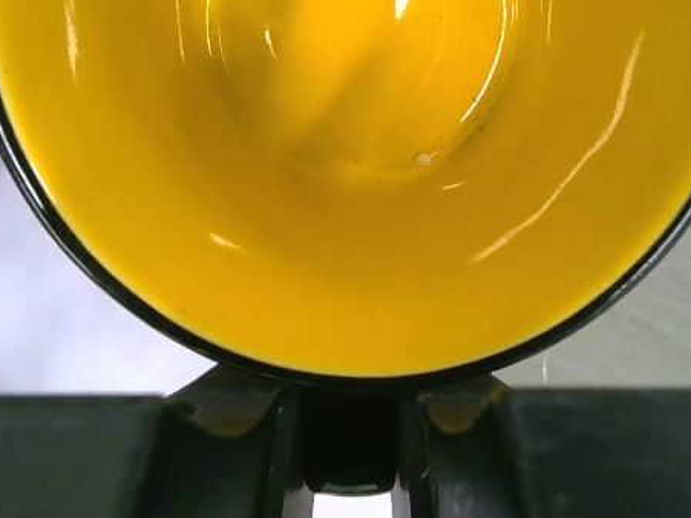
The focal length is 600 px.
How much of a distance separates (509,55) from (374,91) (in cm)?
2.9

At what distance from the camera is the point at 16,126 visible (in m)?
0.078

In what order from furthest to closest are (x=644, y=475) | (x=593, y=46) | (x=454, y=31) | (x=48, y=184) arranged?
(x=454, y=31)
(x=593, y=46)
(x=48, y=184)
(x=644, y=475)

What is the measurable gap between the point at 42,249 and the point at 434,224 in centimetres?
18.3

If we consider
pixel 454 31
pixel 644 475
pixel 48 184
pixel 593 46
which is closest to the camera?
pixel 644 475

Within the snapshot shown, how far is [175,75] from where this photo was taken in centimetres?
11.2

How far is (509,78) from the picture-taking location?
123 mm

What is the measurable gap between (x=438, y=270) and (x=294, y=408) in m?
0.032

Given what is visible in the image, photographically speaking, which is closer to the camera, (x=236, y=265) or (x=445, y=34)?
(x=236, y=265)

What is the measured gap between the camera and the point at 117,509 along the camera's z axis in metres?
0.040

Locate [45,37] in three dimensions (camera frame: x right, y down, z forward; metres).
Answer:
(-0.043, -0.031, 0.084)

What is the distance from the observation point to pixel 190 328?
84 mm

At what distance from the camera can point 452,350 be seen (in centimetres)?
8.5

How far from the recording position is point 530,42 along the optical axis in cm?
11.8

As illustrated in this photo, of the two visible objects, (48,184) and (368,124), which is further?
(368,124)

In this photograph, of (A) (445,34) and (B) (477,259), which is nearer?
(B) (477,259)

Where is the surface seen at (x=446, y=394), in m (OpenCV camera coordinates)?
(0.014, 0.018, 0.083)

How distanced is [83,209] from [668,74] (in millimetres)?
87

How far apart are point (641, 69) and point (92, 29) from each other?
0.087 m

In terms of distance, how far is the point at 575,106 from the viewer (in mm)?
105

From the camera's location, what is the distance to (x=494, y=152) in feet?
0.385

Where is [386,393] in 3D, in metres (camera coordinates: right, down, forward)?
(0.006, 0.019, 0.085)

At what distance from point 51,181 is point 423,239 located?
6.0cm
